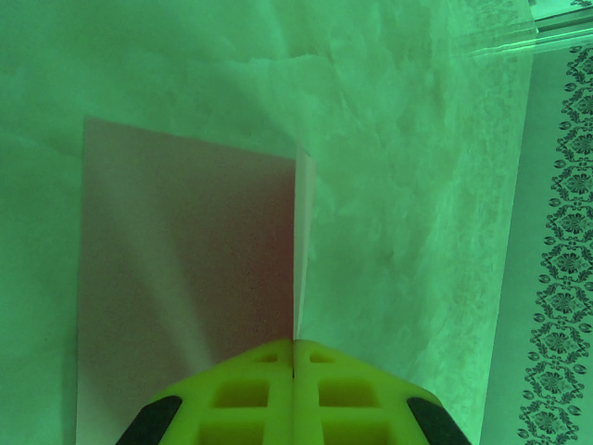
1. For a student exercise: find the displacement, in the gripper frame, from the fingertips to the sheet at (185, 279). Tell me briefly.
36 millimeters left, 2 millimeters up and 32 millimeters forward.
